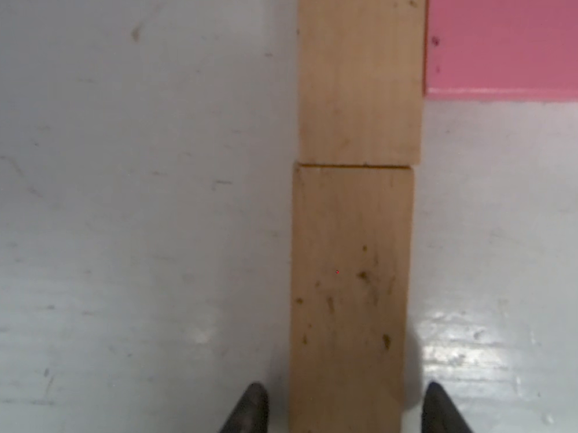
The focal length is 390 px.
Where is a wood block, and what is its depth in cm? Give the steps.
Pixel: (353, 204)
Endpoints: (290, 342), (404, 344)
Apparent size = sqrt((404 - 290)**2 + (344 - 342)**2) = 114 px
True size ~ 2.4 cm
Distance from the camera = focal length * true size / apparent size = 390 * 2.4 / 114 = 8.2 cm
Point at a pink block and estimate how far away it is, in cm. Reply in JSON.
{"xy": [558, 16], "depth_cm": 7.5}
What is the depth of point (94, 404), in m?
0.095
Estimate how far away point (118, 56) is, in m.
0.084
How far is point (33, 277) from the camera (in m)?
0.090
